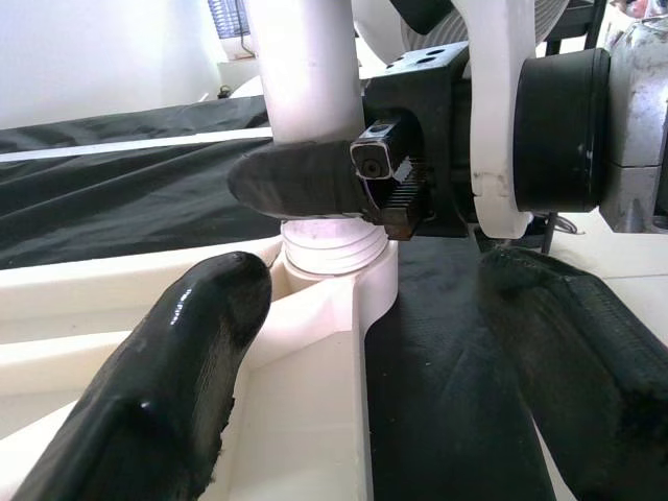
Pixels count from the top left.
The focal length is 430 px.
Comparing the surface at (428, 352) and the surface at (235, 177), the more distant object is the surface at (428, 352).
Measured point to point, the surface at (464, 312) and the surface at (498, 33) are 176 millimetres apart.
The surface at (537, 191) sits 113 millimetres from the camera.
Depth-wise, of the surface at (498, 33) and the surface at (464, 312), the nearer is the surface at (498, 33).
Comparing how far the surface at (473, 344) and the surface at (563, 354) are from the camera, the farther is the surface at (473, 344).
